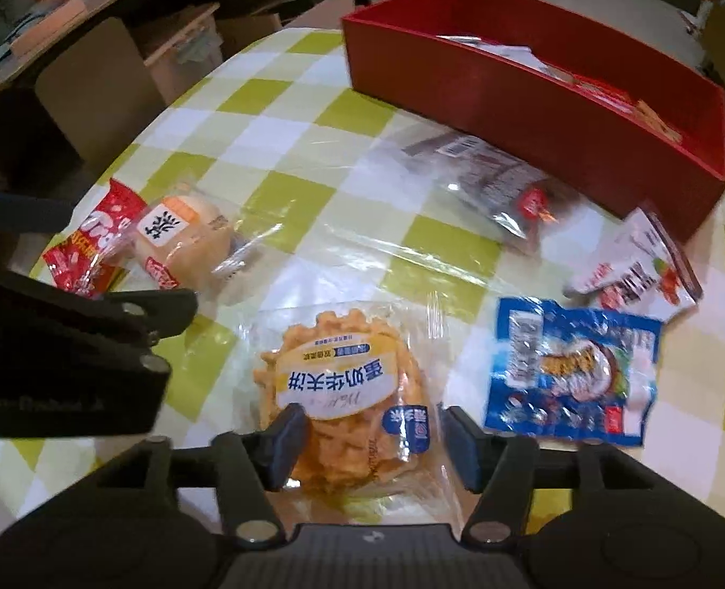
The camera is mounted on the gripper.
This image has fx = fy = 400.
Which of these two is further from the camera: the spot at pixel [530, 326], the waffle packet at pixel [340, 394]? the spot at pixel [530, 326]
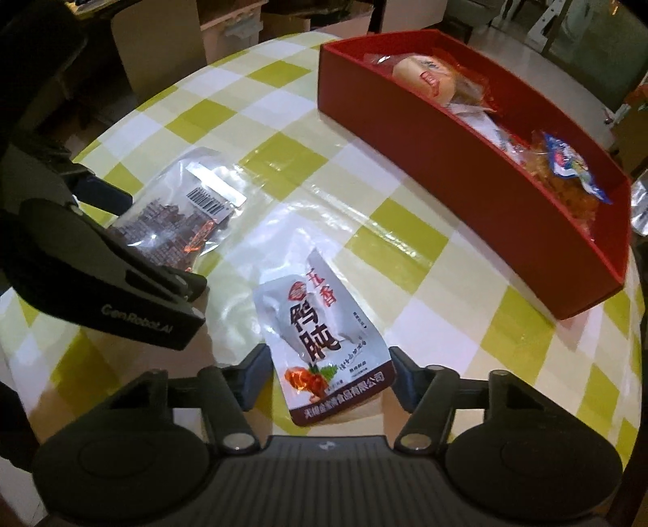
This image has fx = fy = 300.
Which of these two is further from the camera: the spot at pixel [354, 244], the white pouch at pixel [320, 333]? the spot at pixel [354, 244]
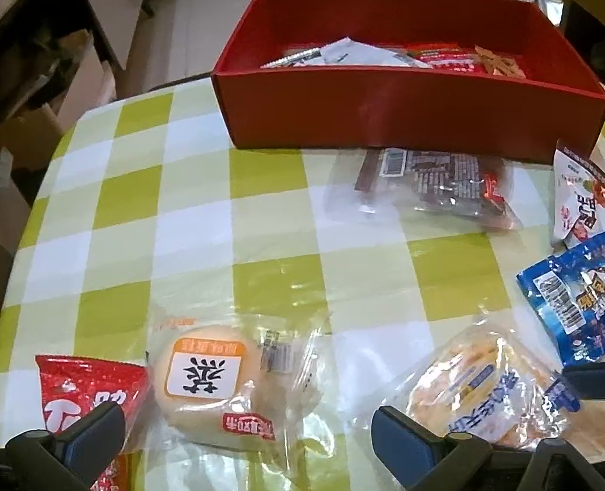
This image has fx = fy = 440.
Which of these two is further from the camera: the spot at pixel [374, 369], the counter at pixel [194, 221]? the counter at pixel [194, 221]
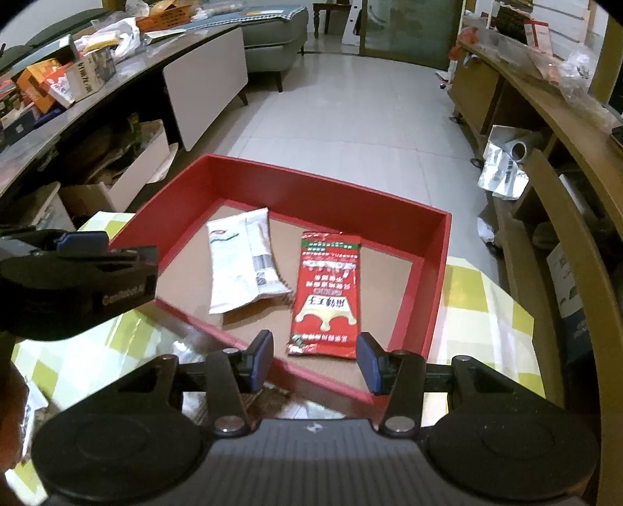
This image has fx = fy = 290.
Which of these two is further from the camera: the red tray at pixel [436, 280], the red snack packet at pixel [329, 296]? the red snack packet
